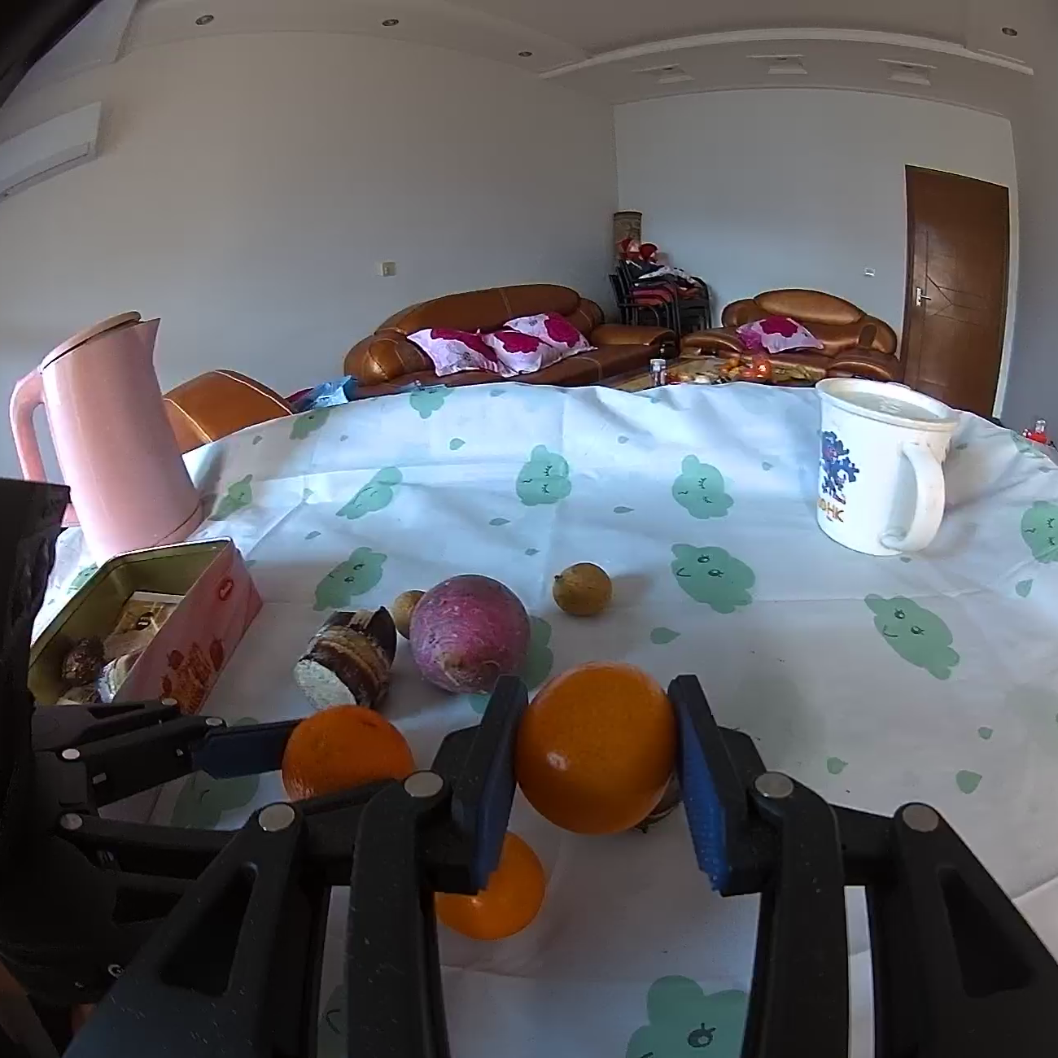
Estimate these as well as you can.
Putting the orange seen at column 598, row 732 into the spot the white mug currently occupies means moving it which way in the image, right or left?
right
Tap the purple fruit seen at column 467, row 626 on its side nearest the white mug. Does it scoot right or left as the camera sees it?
left
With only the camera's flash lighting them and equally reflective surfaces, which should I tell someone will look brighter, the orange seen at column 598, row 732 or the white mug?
the orange
